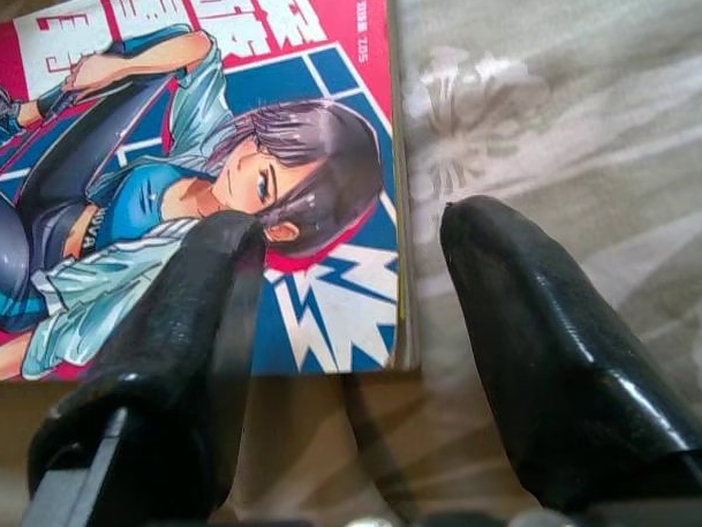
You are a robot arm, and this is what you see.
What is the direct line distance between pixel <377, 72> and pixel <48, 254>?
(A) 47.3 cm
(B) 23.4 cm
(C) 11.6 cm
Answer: C
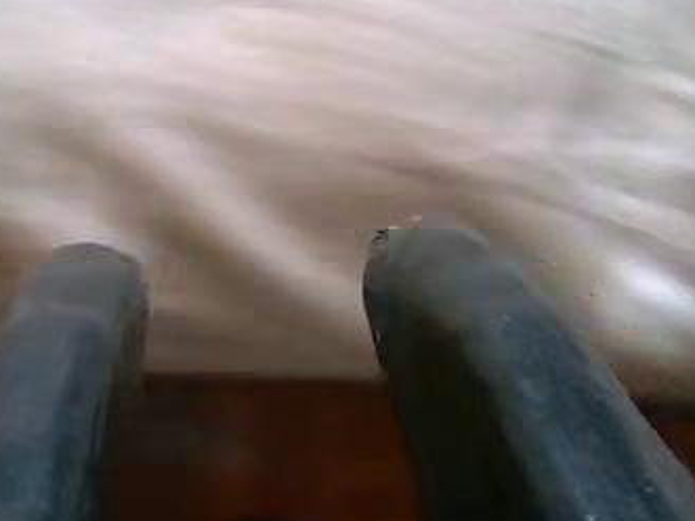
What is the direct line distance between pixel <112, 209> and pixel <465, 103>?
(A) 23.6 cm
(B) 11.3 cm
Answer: B
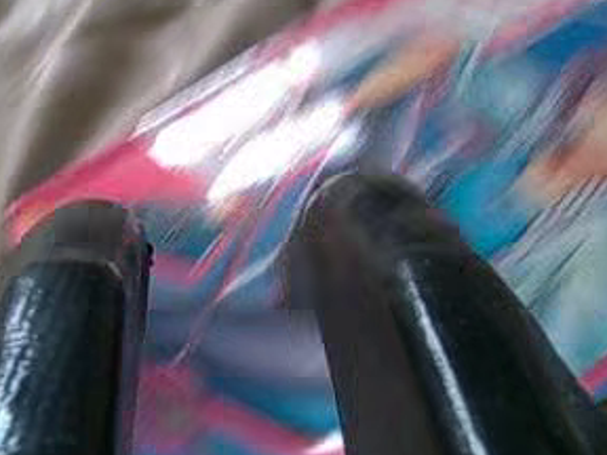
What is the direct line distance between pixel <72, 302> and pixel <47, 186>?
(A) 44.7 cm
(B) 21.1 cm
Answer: B
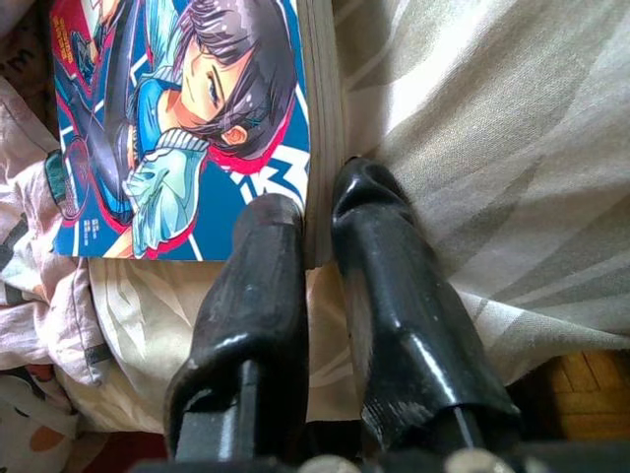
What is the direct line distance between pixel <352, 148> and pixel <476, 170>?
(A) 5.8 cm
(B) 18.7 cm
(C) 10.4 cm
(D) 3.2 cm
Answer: D
